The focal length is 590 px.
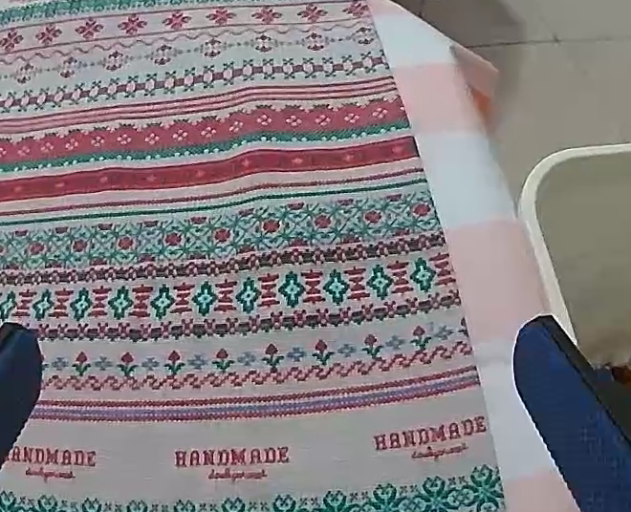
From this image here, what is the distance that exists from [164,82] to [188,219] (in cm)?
9.7

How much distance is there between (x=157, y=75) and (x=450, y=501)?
26.2 centimetres

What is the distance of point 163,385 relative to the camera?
21.7 centimetres

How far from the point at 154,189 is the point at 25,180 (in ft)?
0.236

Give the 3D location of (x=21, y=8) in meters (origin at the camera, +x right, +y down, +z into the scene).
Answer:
(-0.201, -0.164, 0.339)

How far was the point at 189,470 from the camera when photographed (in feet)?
0.652

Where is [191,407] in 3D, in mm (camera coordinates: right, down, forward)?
(-45, 58, 213)

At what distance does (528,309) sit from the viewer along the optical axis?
0.232 meters

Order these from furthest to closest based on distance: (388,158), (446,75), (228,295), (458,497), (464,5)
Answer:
(464,5)
(446,75)
(388,158)
(228,295)
(458,497)

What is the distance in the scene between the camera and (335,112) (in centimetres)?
29.5

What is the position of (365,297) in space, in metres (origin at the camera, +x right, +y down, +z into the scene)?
(0.020, 0.017, 0.238)

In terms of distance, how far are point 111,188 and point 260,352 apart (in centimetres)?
11.2

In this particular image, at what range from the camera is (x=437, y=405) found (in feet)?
0.693

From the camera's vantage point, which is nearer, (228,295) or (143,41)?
(228,295)

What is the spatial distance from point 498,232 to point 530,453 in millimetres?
99

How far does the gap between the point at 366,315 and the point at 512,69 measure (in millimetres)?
594

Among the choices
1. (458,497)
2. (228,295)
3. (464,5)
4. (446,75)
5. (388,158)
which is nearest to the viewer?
(458,497)

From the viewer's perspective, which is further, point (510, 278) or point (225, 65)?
point (225, 65)

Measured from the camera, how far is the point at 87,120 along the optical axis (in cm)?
29.5

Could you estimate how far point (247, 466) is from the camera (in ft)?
0.656

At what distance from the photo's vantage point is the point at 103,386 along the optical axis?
0.216m

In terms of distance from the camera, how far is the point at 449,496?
0.193 m

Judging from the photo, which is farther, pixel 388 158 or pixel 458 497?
pixel 388 158
